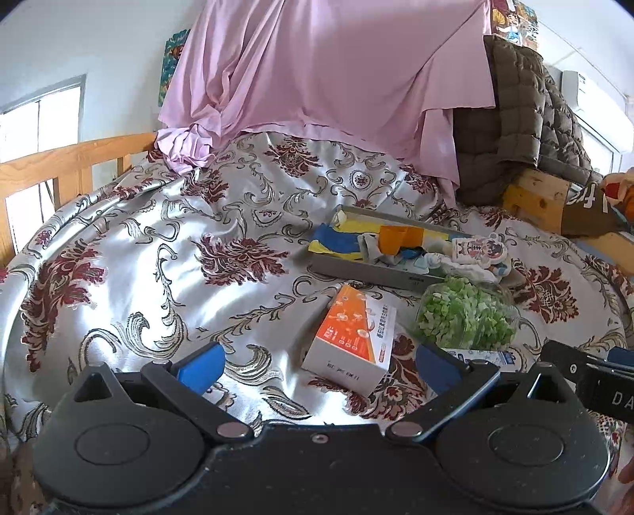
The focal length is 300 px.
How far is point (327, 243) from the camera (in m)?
0.527
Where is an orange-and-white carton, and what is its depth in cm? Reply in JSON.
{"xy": [351, 347], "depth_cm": 27.2}
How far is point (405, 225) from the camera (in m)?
0.663
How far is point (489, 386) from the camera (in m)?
0.072
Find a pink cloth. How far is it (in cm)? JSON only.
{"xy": [353, 72], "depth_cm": 95.8}
